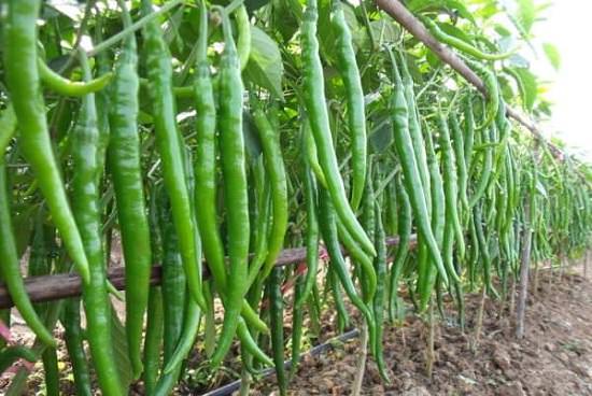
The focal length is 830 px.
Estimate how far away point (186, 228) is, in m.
0.588
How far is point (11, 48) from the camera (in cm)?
46.0
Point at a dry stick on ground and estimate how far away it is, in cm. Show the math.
Pixel: (523, 271)
Edge pixels: (519, 338), (530, 193)
Size in pixels = sqrt((530 - 519)^2 + (338 - 193)^2) = 145 px
True size ≈ 39.4 cm
Depth = focal length * true size / size in pixels = 830 * 39.4 / 145 = 225.5 cm
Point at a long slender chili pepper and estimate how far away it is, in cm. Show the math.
Pixel: (234, 186)
Edge pixels: (221, 361), (224, 15)
Size in pixels = sqrt((224 - 221)^2 + (361 - 15)^2) = 346 px
True size ≈ 25.5 cm
Depth = focal length * true size / size in pixels = 830 * 25.5 / 346 = 61.2 cm
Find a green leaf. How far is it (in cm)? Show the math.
Pixel: (265, 62)
Edge pixels: (255, 26), (277, 97)
Size in pixels = sqrt((277 - 255)^2 + (97 - 26)^2) = 74 px
True size ≈ 6.6 cm
Depth = focal length * true size / size in pixels = 830 * 6.6 / 74 = 74.0 cm
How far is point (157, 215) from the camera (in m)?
0.791
